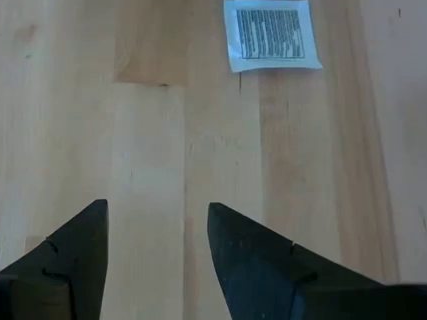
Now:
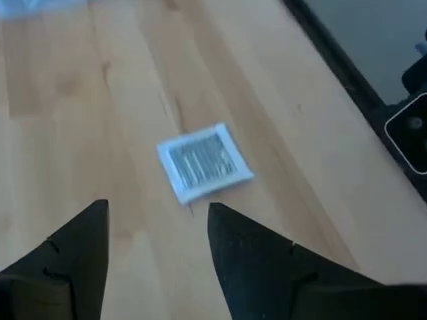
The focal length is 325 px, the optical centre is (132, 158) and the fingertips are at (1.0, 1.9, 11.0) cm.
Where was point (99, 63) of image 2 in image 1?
out of view
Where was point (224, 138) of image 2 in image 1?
[302, 18]
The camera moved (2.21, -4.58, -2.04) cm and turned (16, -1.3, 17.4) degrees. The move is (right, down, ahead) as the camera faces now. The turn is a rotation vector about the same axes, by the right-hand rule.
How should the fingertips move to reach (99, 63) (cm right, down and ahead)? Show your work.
Match in image 1: out of view, so can't triangulate
Estimated depth ≈ 29.7 cm
Right of the camera = (x − centre x) × depth ÷ focal length = (99 − 132) × 29.7 ÷ 325 = -3.0 cm
Down from the camera = (y − centre y) × depth ÷ focal length = (63 − 158) × 29.7 ÷ 325 = -8.7 cm
Offset = (right, down, depth) − fingertips = (-3.0, -8.7, 29.7) − (1.0, 1.9, 11.0) = (-4.0, -10.6, 18.7) cm
Between the fingers? no
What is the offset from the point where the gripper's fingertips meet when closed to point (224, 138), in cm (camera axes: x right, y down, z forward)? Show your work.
Match in image 1: (302, 18)
Lens distortion: small
With the camera's turn undone = (302, 18) rotated by (-16, 1.3, -17.4) degrees = (262, 74)
Parallax in y = 74 − 138 = -64 px
Pixels from centre = 74 − 158 = -84 px
Depth = (focal length × move down − pixels from centre × move ahead) ÷ parallax = (325 × (-4.58) − (-84) × (-2.04)) ÷ (-64) = (-1488.5 − 171.36) ÷ (-64) = -1659.86 ÷ (-64) = 25.9 cm
Right of the camera = (x − centre x) × depth ÷ focal length = (224 − 132) × 25.9 ÷ 325 = 7.3 cm
Down from the camera = (y − centre y) × depth ÷ focal length = (138 − 158) × 25.9 ÷ 325 = -1.6 cm
Offset = (right, down, depth) − fingertips = (7.3, -1.6, 25.9) − (1.0, 1.9, 11.0) = (6.3, -3.5, 14.9) cm
Between the fingers? no
